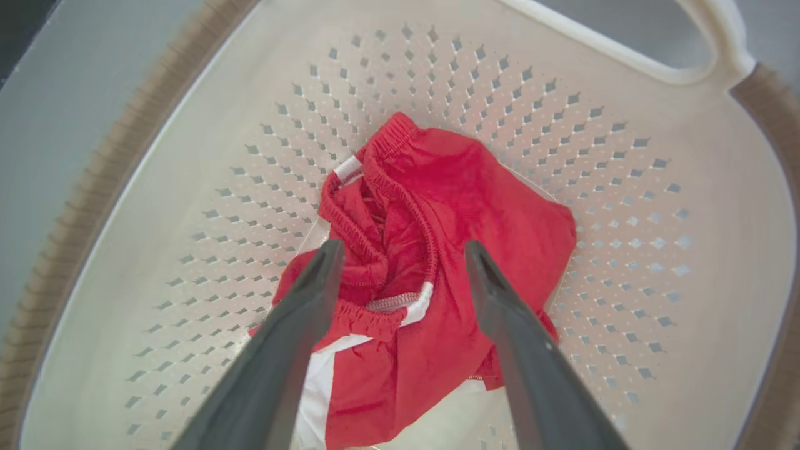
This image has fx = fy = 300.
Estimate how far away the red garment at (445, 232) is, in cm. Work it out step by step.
Real size ≈ 18.2 cm
Endpoints: (428, 409), (456, 133)
Apparent size = √((456 - 428)² + (409 - 133)²) = 277 px
Distance = focal length × real size / apparent size = 300 × 18.2 / 277 = 19.7 cm
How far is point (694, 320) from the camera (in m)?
0.120
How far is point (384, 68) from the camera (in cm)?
16.5
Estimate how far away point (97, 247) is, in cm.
10.2
